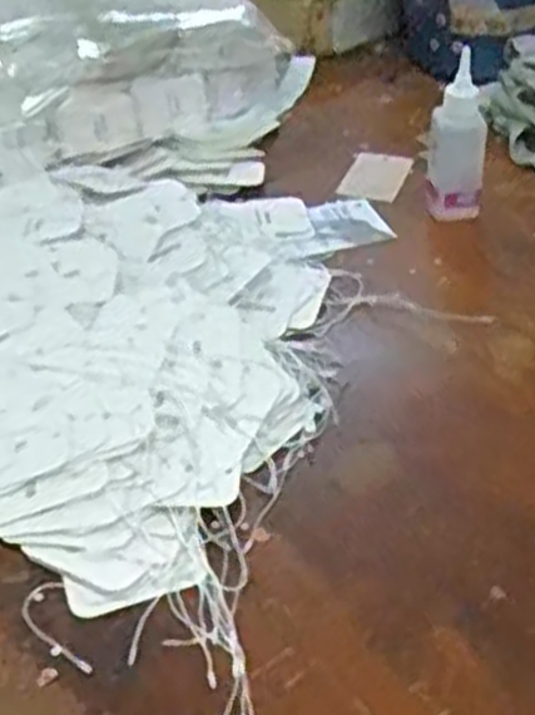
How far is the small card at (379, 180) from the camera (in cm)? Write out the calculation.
Endpoints: (335, 192), (413, 159)
Real size ≈ 7.3 cm
Size in pixels = √((413 − 335)² + (192 − 159)²) = 85 px
Focal length ≈ 990 px
Depth = focal length × real size / size in pixels = 990 × 7.3 / 85 = 85.0 cm
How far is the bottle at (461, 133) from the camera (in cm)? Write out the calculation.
Endpoints: (466, 45), (449, 221)
Real size ≈ 13.7 cm
Size in pixels = √((466 − 449)² + (221 − 45)²) = 177 px
Depth = focal length × real size / size in pixels = 990 × 13.7 / 177 = 76.6 cm
